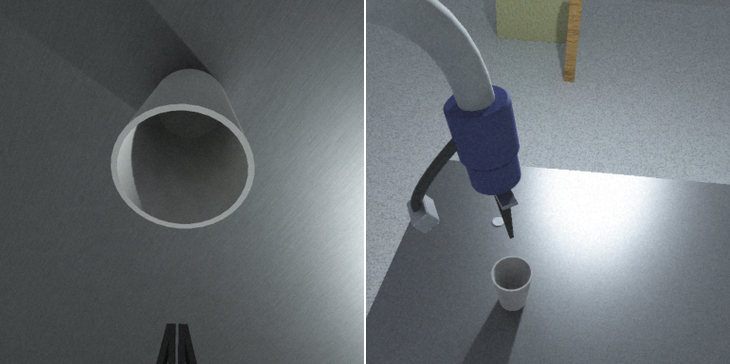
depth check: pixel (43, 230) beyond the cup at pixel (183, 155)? yes
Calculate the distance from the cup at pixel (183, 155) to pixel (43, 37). about 111 mm
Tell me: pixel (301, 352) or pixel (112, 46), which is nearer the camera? pixel (112, 46)
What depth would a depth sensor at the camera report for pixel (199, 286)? about 361 mm
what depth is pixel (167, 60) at about 260 mm
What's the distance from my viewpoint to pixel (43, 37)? about 257 mm
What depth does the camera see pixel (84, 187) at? about 314 mm
